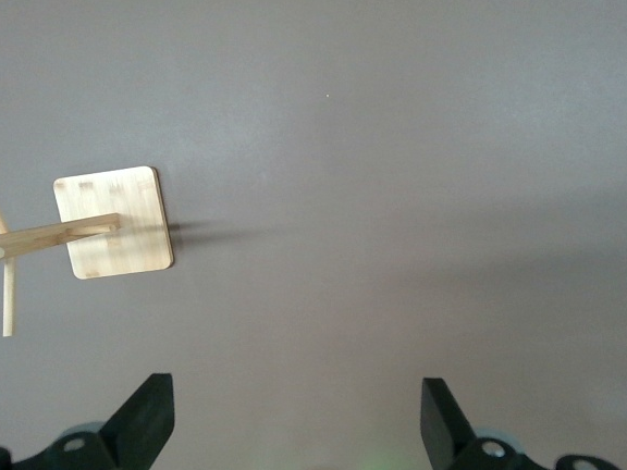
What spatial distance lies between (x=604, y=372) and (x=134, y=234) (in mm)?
777

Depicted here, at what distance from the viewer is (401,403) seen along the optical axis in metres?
0.685

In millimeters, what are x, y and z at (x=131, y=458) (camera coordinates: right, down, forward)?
(-52, 64, 120)

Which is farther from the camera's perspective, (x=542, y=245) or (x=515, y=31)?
(x=542, y=245)

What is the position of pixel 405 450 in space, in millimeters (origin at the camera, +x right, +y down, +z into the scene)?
(155, 364, 698)

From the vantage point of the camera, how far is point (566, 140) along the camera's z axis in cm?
60.8

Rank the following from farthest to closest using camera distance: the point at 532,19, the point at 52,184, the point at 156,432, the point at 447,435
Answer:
the point at 52,184
the point at 532,19
the point at 156,432
the point at 447,435

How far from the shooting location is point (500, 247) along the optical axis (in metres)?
0.637

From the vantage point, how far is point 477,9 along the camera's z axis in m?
0.589

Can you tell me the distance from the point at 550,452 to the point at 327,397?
15.14 inches

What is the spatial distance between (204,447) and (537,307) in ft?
1.965

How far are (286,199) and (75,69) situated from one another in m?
0.368

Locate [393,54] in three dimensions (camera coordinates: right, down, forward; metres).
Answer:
(0.115, -0.259, 0.605)

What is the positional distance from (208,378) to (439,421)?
0.641 metres

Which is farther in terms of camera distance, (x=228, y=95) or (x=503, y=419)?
(x=503, y=419)

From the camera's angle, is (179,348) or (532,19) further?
(179,348)

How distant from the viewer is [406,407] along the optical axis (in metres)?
0.685

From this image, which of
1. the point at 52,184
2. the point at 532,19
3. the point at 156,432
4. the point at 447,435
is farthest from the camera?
the point at 52,184

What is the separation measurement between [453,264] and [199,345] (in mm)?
426

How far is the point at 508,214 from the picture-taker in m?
0.629

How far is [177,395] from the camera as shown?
707mm

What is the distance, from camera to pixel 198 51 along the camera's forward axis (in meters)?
0.621

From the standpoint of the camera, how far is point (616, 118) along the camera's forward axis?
0.599 metres
